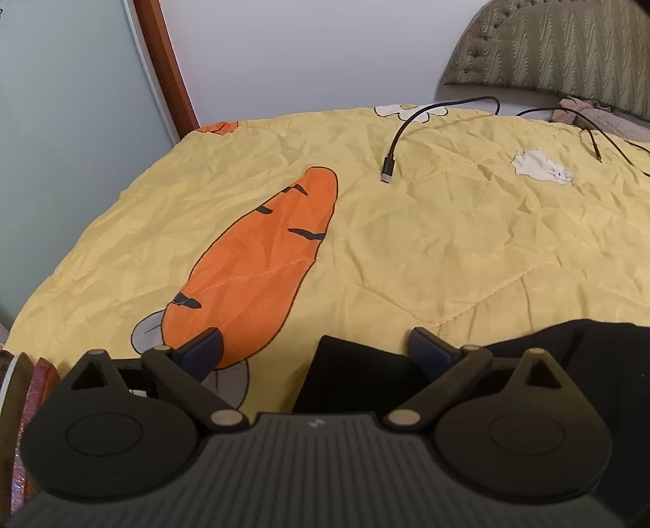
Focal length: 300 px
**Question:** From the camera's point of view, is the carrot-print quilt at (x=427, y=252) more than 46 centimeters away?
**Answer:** no

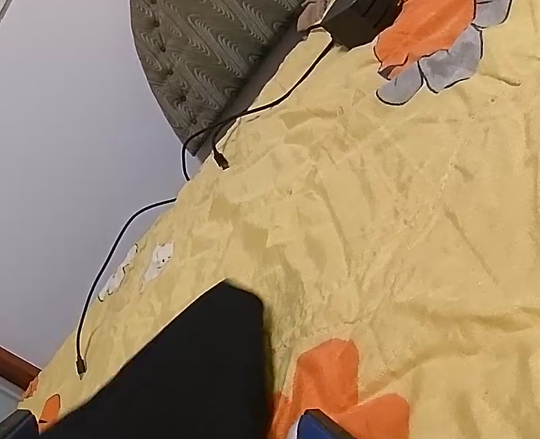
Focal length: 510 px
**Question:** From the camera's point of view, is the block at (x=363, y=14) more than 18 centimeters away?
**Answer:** yes

